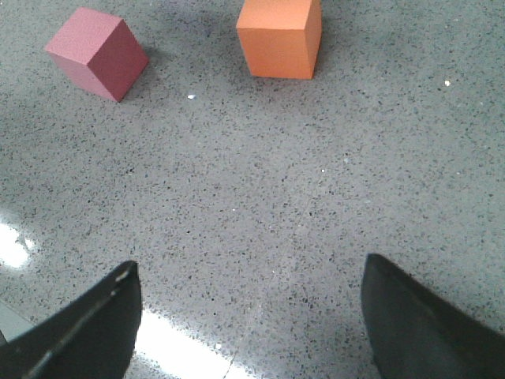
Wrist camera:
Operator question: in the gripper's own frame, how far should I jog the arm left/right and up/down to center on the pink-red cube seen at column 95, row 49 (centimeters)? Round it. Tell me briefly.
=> You'd move 15 cm left and 6 cm up.
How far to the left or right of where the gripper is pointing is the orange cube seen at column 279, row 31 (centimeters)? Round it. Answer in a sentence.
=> The left/right gap between the gripper fingers and the orange cube seen at column 279, row 31 measures 2 cm right.
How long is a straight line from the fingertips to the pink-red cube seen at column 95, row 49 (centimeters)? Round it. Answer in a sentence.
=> The gap from the gripper tips to the pink-red cube seen at column 95, row 49 is around 32 cm.
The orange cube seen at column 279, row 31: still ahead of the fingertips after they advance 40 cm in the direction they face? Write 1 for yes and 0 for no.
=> 0
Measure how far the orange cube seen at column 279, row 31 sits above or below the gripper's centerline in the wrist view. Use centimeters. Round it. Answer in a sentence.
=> Viewed through the wrist-mounted camera, the orange cube seen at column 279, row 31 is displaced vertically from the gripper's boresight by 7 cm up.
